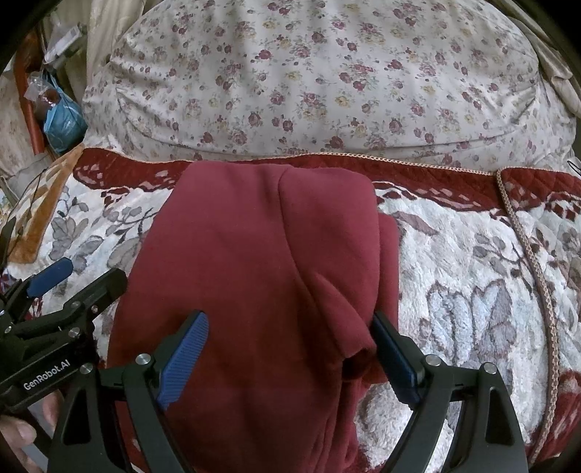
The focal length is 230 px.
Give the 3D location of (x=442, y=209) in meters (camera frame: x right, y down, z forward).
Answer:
(0.208, -0.040, 0.255)

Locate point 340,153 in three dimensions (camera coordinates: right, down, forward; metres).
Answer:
(0.091, -0.152, 0.384)

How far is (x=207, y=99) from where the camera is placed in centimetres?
39.2

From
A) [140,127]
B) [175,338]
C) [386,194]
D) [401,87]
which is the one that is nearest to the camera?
[175,338]

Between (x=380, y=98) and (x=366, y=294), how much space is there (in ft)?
1.231

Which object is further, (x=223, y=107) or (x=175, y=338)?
(x=223, y=107)

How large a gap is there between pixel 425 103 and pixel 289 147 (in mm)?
280

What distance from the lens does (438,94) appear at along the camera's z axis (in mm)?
297

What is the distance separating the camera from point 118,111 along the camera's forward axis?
0.436m

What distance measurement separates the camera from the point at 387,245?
0.486 feet

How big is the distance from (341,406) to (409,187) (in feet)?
1.004

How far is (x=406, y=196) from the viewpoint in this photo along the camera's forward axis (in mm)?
275

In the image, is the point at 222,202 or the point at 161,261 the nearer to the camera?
the point at 161,261

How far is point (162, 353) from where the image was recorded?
0.225ft

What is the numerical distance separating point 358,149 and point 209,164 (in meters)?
0.268

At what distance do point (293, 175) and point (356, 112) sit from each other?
10.20 inches

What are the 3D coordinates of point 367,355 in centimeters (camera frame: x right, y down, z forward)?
(3.6, 5.4, 8.8)

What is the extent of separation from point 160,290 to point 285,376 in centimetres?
9.2

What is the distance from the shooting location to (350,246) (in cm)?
12.3

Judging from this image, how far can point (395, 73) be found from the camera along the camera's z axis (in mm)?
310

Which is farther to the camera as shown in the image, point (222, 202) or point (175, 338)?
point (222, 202)

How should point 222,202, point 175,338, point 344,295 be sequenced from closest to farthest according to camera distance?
point 175,338 < point 344,295 < point 222,202

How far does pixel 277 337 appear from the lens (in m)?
0.106
